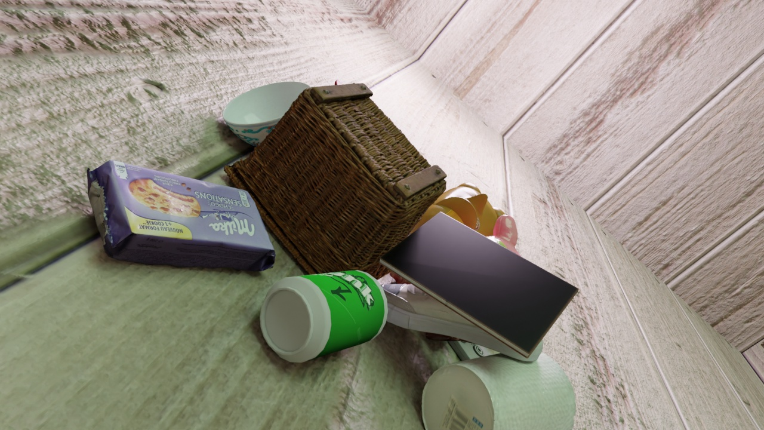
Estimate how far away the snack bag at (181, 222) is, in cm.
58.4
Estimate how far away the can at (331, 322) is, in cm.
60.7
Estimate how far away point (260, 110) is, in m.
0.832
